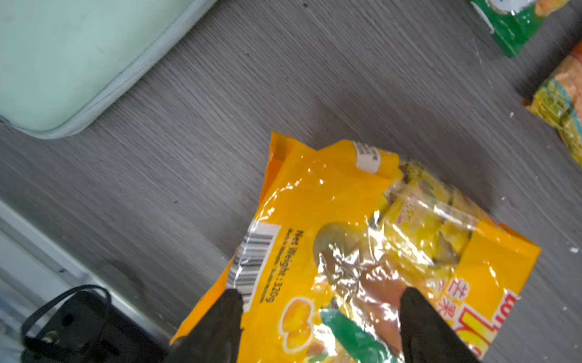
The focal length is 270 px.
Prompt: Which is nearer to the camera, would you say: the grey wood-grain table at 340,61 or the orange-yellow candy packet at 340,205?
Response: the orange-yellow candy packet

Prompt: Camera-wise, the pale green zip case at 70,20 or the point at 226,208, which is closer?
Response: the pale green zip case at 70,20

Prompt: Find the distance between the point at 157,361 and the camera.
Response: 23.1 centimetres

Prompt: Has the point at 435,225 got more than 8.3 centimetres of space between it and the camera?
Response: yes

Prompt: Given the point at 454,103 and the point at 467,231, return the one farther from the camera.
Response: the point at 454,103

Prompt: Along the viewing direction, how far away is the point at 274,279?
Response: 14.2 centimetres

Prompt: Please determine how far apart the orange-yellow candy packet at 340,205 and the grey wood-grain table at 340,61 are.
Response: 9.7 centimetres

Prompt: Tell me how far into the scene the point at 562,134 sits, measured from the camera.
Response: 16.0 centimetres

